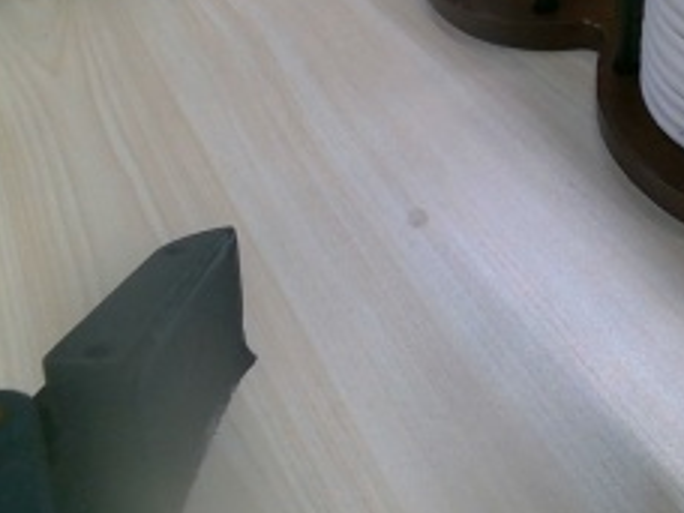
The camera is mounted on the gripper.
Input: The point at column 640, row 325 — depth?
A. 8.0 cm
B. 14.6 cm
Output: B. 14.6 cm
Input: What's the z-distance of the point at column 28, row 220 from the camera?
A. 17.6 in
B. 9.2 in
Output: B. 9.2 in
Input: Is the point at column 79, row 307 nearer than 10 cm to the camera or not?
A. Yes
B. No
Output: B. No
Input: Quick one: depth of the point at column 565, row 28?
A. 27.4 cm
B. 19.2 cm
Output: B. 19.2 cm
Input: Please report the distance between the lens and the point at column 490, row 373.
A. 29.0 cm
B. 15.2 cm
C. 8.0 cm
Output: B. 15.2 cm
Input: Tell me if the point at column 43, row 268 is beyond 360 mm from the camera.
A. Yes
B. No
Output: B. No
